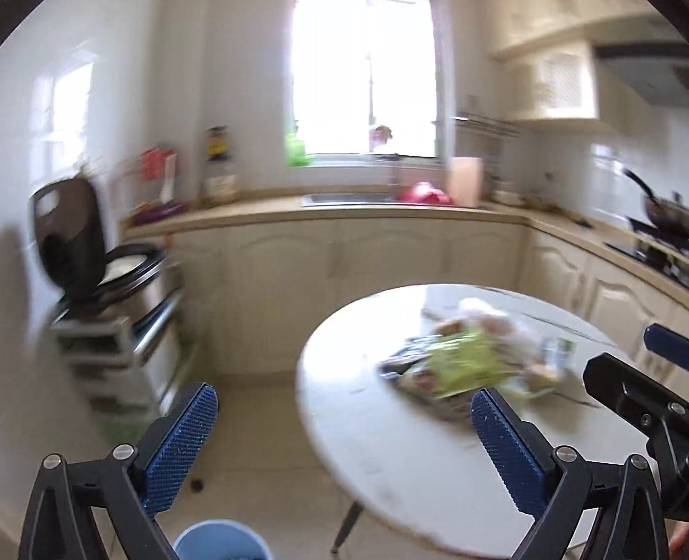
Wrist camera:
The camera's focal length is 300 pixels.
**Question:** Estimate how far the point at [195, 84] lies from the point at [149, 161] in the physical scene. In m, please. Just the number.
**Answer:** 0.51

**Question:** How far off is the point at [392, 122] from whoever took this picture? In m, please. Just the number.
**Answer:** 1.66

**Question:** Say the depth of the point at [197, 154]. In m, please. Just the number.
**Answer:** 1.32

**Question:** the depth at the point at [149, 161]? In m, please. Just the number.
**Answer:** 1.03

